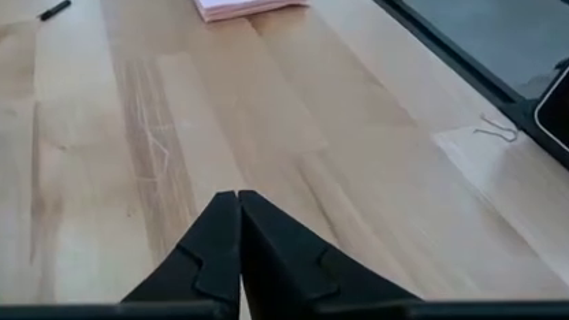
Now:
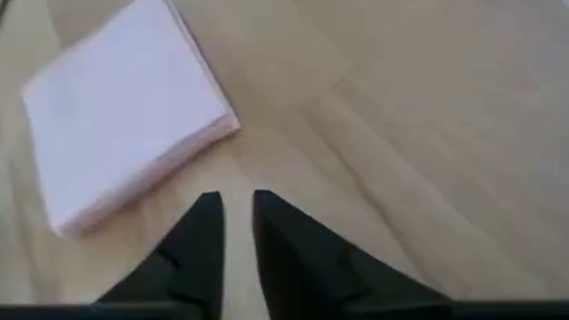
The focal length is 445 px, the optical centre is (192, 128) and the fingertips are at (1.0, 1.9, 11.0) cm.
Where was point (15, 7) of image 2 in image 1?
[72, 11]
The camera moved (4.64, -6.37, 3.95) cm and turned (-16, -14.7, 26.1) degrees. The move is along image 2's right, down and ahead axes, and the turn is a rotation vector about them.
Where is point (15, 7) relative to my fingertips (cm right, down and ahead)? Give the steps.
Match in image 1: (72, 11)
Lens distortion: small
Without the rotation = (72, 11) rotated by (16, 14.7, -26.1) degrees = (110, -76)
Shift in x = 110 - 15 = 95 px
Pixels from centre = 110 - 192 = -82 px
Depth = (focal length * move right - pixels from centre * move ahead) / shift = (445 * 4.64 - (-82) * 3.95) / 95 = (2064.8 - (-323.9)) / 95 = 2388.7 / 95 = 25.1 cm
Right of the camera = (x - centre x) * depth / focal length = (15 - 192) * 25.1 / 445 = -10.0 cm
Down from the camera = (y - centre y) * depth / focal length = (7 - 128) * 25.1 / 445 = -6.8 cm
From the fingertips = (right, down, depth) - fingertips = (-10.0, -6.8, 25.1) - (1.0, 1.9, 11.0) = (-11.0, -8.7, 14.1) cm
Would the fingertips close on that exact spot? no
